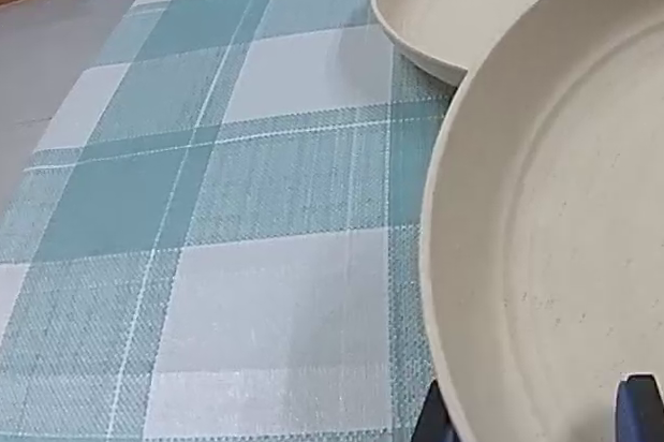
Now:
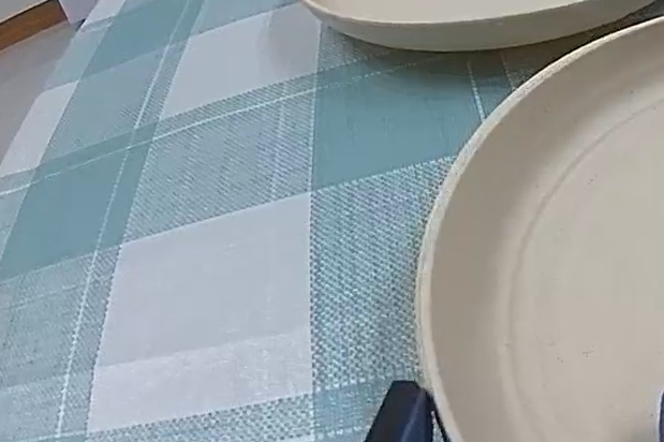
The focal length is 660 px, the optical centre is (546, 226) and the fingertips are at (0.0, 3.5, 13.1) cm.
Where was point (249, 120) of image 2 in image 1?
[320, 142]
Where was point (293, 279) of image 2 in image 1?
[368, 314]
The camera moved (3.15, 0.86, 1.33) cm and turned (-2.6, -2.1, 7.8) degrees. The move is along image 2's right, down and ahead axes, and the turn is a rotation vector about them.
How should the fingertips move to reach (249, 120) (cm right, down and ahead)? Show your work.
Match in image 1: (320, 142)
Lens distortion: too large to triangulate
Depth by eye ≈ 24.0 cm
Right of the camera ≈ -11.8 cm
Down from the camera ≈ -4.2 cm
From the fingertips = (right, down, depth) − fingertips = (-11.8, -4.2, 24.0) − (0.0, 3.5, 13.1) = (-11.8, -7.7, 10.9) cm
Would the fingertips close on that exact spot? no
